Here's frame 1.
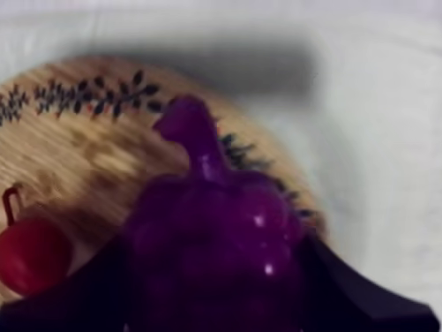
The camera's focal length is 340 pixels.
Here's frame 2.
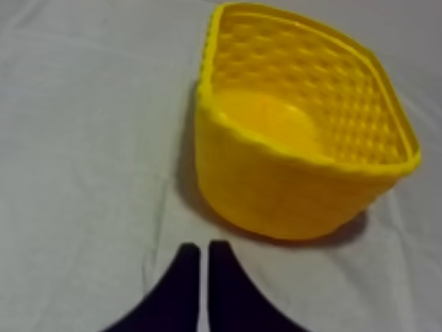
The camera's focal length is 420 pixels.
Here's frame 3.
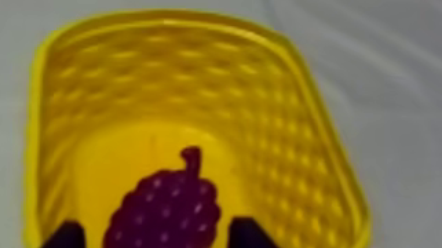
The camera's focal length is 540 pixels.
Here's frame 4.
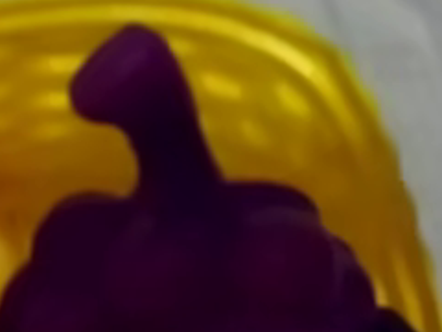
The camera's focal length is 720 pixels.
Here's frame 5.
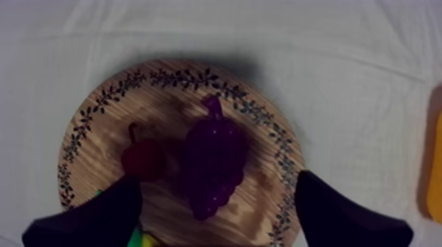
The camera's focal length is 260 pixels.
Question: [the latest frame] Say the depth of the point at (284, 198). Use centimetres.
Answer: 27.6 cm

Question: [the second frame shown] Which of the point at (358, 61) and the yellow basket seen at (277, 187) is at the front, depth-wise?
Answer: the yellow basket seen at (277, 187)

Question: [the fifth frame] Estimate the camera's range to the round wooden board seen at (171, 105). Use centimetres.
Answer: 27.6 cm

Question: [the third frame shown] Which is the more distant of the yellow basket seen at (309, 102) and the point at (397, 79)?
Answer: the point at (397, 79)

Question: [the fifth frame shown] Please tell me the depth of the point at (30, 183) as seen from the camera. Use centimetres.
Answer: 27.4 cm

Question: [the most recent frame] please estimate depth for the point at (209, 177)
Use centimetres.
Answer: 23.3 cm

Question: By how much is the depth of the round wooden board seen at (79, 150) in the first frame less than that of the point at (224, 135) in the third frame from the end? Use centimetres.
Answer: 24.9 cm

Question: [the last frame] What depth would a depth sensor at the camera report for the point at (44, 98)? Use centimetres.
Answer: 27.5 cm

